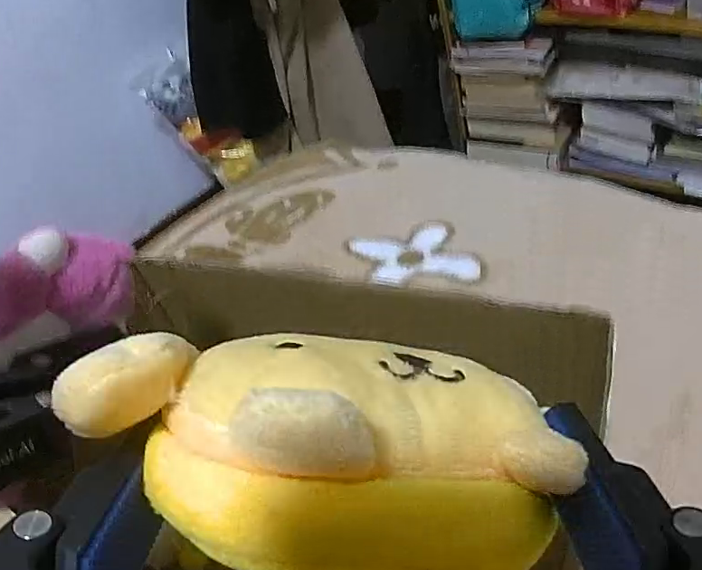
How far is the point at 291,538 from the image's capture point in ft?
0.259

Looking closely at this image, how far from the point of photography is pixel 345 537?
80mm

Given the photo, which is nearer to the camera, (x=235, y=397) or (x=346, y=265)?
(x=235, y=397)

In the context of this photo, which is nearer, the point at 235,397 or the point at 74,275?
the point at 235,397

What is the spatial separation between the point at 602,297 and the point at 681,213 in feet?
0.432

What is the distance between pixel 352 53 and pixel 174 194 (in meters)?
0.576

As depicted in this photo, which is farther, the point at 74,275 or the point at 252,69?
the point at 252,69

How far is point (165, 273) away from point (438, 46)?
3.267 feet

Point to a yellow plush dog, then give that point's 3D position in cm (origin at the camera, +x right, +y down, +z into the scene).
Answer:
(356, 460), at (0.1, 2.7, 8.2)

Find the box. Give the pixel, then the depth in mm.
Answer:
(393, 315), 230 mm

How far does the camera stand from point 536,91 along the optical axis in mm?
988

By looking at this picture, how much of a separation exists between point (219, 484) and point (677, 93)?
1056mm

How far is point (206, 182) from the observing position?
4.597ft

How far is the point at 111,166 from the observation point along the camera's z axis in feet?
3.918

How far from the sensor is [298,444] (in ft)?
0.264

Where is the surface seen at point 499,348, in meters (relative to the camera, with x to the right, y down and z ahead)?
(0.059, 0.026, 0.216)

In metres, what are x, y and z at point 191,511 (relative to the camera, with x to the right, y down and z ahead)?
(-0.026, 0.037, 0.082)

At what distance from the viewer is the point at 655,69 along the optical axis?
87.9 centimetres

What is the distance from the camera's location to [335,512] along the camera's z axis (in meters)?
0.080
